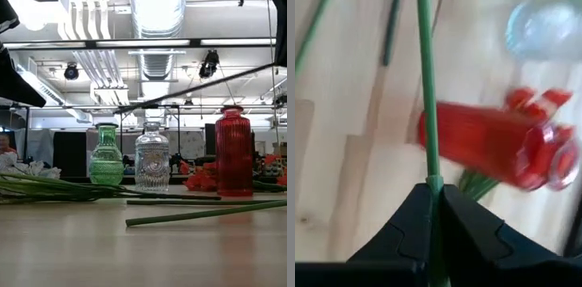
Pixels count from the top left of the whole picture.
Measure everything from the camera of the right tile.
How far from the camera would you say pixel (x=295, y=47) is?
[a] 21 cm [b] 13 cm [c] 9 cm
[a]
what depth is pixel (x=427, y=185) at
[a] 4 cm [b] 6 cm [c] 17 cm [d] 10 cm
[d]
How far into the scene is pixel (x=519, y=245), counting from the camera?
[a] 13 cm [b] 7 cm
[b]
